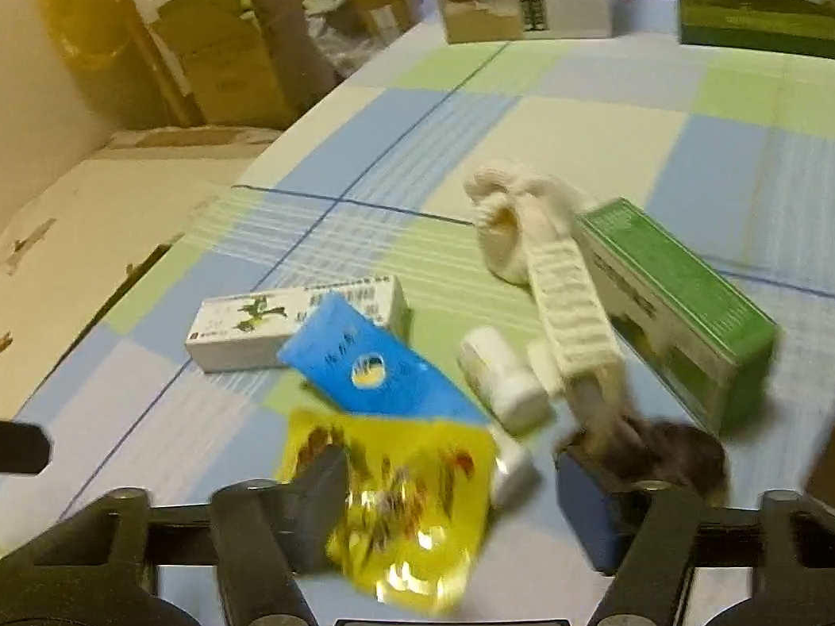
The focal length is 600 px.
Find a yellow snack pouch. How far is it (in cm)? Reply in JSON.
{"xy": [406, 539], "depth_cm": 23.3}
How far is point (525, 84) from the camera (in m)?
0.507
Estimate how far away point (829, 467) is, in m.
0.191
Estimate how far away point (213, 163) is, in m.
1.160
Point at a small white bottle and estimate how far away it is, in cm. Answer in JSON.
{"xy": [499, 378], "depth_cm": 26.1}
